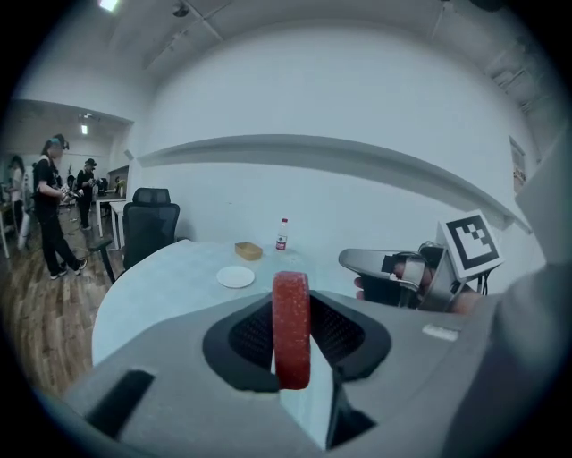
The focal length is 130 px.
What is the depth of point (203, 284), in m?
0.437
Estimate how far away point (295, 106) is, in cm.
68.6
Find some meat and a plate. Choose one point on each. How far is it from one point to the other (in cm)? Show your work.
Meat: at (292, 329), depth ≈ 8.0 cm
Plate: at (237, 277), depth ≈ 52.1 cm
Gap in the image plane ≈ 25.2 cm
Depth gap = 52.1 - 8.0 = 44.1 cm
Total distance = √(gap in the image plane² + depth gap²) = √(25.2² + 44.1²) = 50.8 cm
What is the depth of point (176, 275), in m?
0.433
